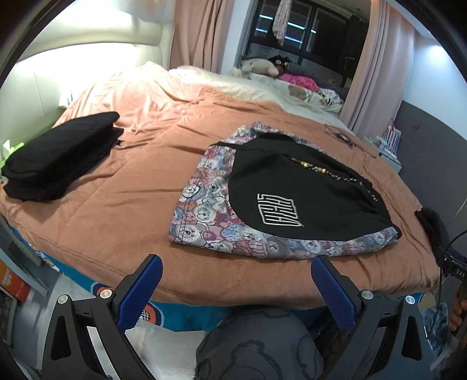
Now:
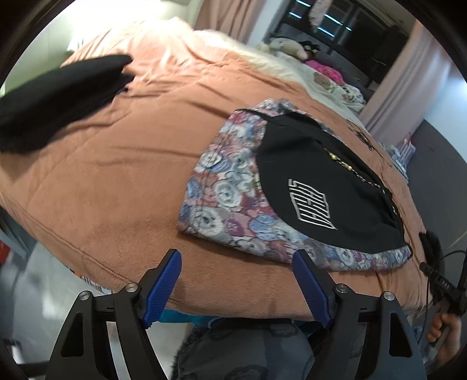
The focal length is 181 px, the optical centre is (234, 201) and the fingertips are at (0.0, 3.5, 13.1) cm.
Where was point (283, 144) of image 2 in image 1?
[252, 166]
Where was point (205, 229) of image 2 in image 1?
[187, 238]
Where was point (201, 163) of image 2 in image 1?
[184, 194]
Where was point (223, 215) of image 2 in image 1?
[200, 228]
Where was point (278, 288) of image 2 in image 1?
[248, 275]
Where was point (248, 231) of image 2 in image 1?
[219, 236]
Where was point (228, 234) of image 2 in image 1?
[203, 239]
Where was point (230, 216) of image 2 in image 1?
[206, 228]
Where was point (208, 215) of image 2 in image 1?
[189, 229]
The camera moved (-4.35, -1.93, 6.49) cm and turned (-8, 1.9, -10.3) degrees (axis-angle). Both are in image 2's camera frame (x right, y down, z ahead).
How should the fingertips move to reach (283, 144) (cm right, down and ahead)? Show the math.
Match in image 1: (252, 166)
Lens distortion: too large to triangulate
Estimated depth ≈ 29.2 cm
Right of the camera ≈ 8.4 cm
Down from the camera ≈ -9.8 cm
From the fingertips = (right, down, depth) - fingertips = (8.4, -9.8, 29.2) - (0.0, 3.5, 13.1) = (8.4, -13.3, 16.1) cm
Between the fingers? no
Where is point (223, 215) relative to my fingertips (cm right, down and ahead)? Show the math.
Match in image 1: (200, 228)
Lens distortion: small
Without the rotation = (200, 228) rotated by (8, -1.9, 10.3) degrees = (192, 196)
Parallax in x = 192 - 223 = -31 px
Pixels from centre = 192 - 234 = -42 px
Depth = (focal length * move right - pixels from centre * move ahead) / parallax = (181 * (-4.35) - (-42) * 6.49) / (-31) = (-787.35 - (-272.58)) / (-31) = -514.77 / (-31) = 16.6 cm
Right of the camera = (x - centre x) * depth / focal length = (223 - 234) * 16.6 / 181 = -1.0 cm
Down from the camera = (y - centre y) * depth / focal length = (215 - 201) * 16.6 / 181 = 1.3 cm
From the fingertips = (right, down, depth) - fingertips = (-1.0, 1.3, 16.6) - (0.0, 3.5, 13.1) = (-1.0, -2.2, 3.5) cm
Between the fingers? no
